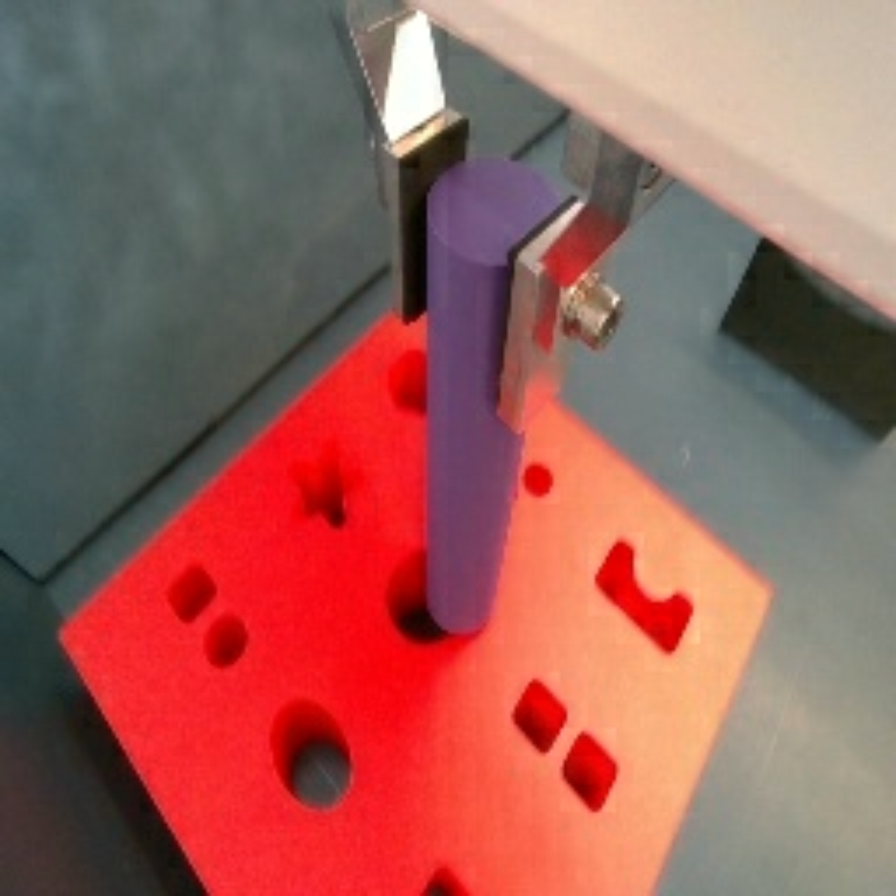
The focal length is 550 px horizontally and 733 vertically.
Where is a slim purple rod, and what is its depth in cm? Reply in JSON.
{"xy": [481, 211], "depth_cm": 13.0}
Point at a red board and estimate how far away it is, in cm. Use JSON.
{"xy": [565, 743], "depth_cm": 22.4}
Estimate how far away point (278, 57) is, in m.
0.358
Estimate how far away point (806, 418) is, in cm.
37.5
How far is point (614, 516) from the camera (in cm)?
27.3
